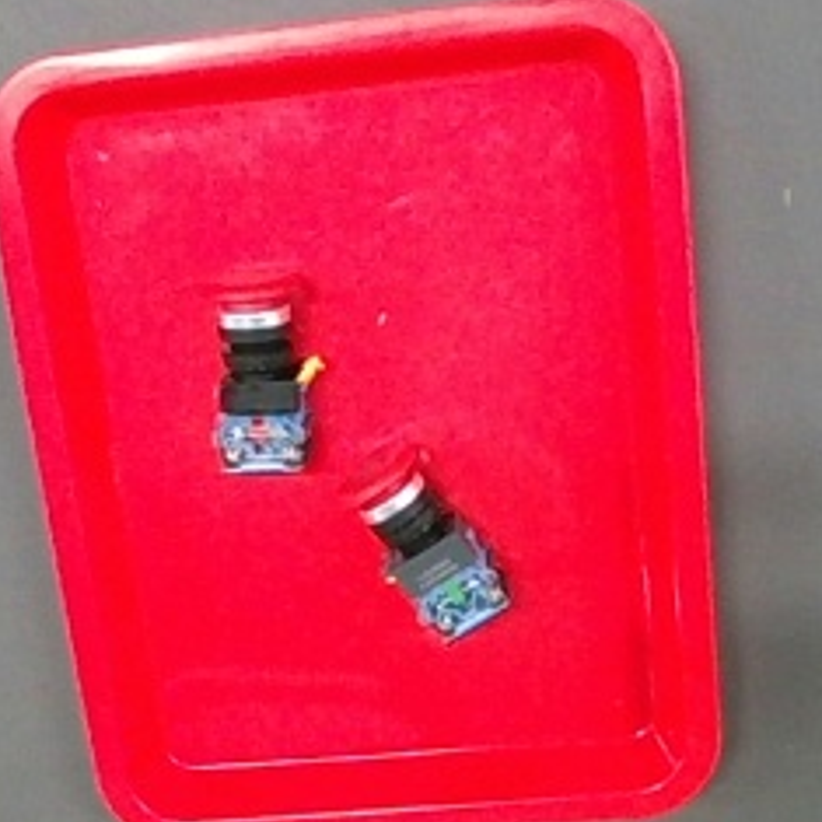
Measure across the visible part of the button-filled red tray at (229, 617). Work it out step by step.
Actual span ≈ 27.0 cm
Edge pixels: (39, 478), (701, 393)
Apparent span = √((701 - 39)² + (478 - 393)²) = 667 px
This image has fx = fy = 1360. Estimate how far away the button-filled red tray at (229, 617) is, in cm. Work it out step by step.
Distance = focal length × actual span / apparent span = 1360 × 27.0 / 667 = 55.1 cm
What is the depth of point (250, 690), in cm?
59.6
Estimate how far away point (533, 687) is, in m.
0.59
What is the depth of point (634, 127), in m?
0.51
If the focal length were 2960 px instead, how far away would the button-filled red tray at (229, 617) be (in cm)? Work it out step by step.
Distance = focal length × actual span / apparent span = 2960 × 27.0 / 667 = 119.8 cm
